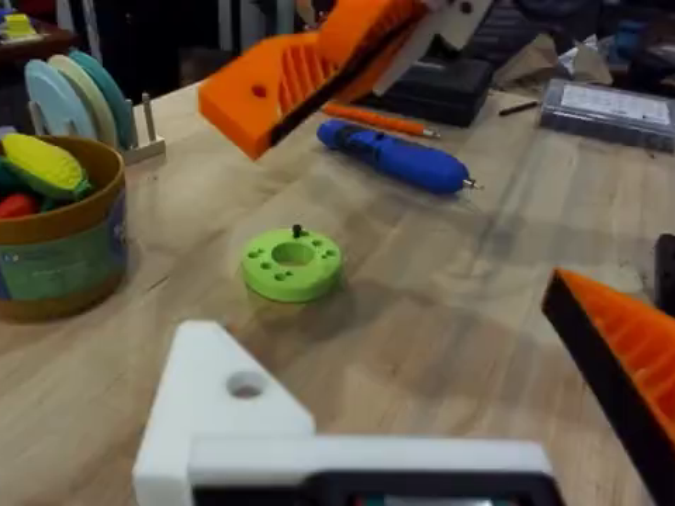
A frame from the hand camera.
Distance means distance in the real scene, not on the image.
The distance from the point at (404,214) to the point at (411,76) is 32 cm.
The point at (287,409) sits 11 cm from the camera.
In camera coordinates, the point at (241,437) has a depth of 11 cm.
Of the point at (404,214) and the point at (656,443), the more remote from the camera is the point at (404,214).
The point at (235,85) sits 23 cm from the camera.
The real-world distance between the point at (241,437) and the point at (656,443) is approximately 14 cm.
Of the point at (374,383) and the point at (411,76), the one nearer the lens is the point at (374,383).
